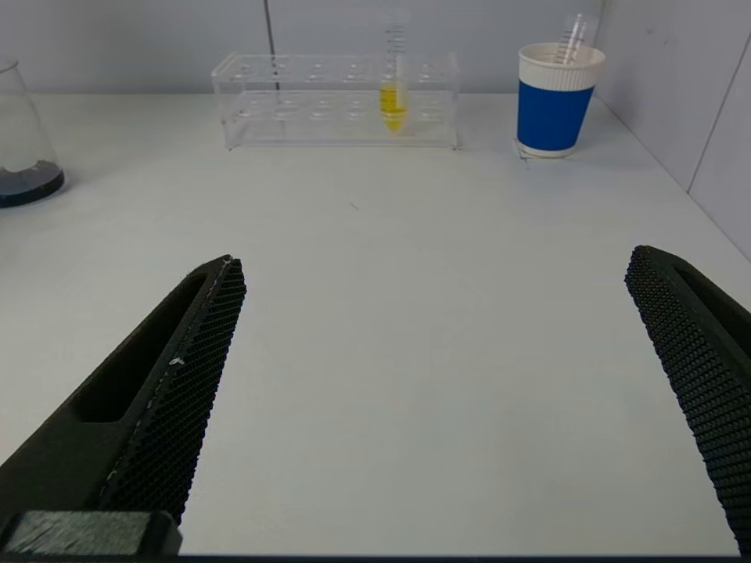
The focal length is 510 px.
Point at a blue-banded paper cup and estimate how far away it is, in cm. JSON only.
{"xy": [558, 84], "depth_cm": 45.0}
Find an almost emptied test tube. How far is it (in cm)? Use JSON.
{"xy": [390, 102], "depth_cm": 50.0}
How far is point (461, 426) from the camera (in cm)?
25.7
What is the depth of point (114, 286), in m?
0.345
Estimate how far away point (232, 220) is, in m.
0.412
